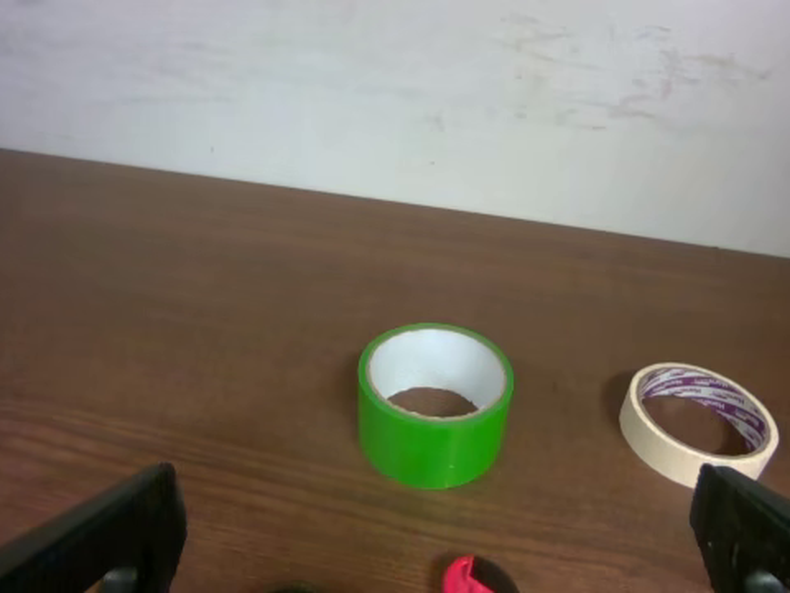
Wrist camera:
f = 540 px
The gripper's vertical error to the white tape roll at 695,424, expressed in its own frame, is 16 centimetres down.
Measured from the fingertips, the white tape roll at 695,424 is 32 centimetres away.
